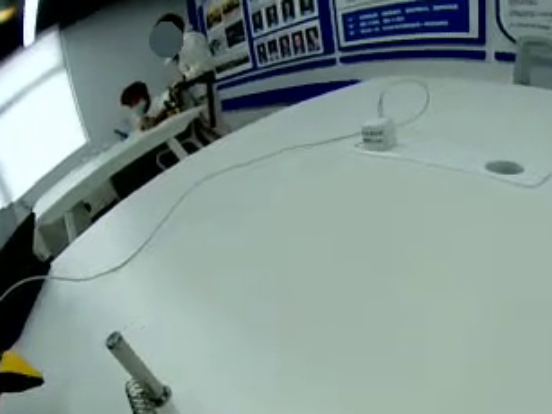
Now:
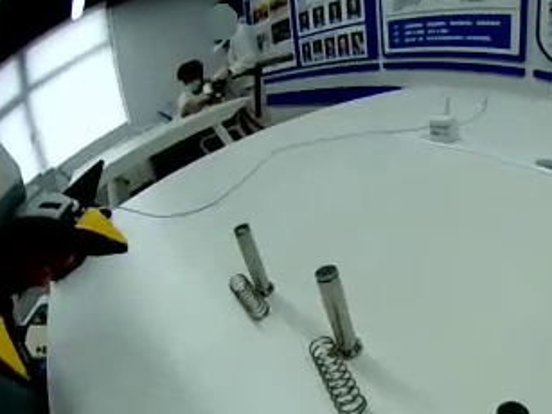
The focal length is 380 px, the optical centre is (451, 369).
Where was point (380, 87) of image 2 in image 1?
[336, 82]
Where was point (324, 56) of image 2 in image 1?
[279, 55]
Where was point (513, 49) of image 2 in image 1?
[472, 32]
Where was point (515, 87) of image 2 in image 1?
[474, 71]
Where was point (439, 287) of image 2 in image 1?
[347, 382]
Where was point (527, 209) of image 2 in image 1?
[469, 240]
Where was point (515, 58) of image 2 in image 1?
[474, 41]
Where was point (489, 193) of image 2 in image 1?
[424, 220]
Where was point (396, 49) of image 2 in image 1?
[352, 42]
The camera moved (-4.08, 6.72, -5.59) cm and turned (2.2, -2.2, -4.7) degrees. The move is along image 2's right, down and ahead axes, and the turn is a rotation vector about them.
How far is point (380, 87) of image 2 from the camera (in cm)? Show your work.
In image 1: (336, 82)
Lens distortion: too large to triangulate
Depth: about 236.4 cm
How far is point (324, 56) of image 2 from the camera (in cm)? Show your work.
In image 1: (279, 55)
Lens distortion: too large to triangulate
Depth: about 238.3 cm
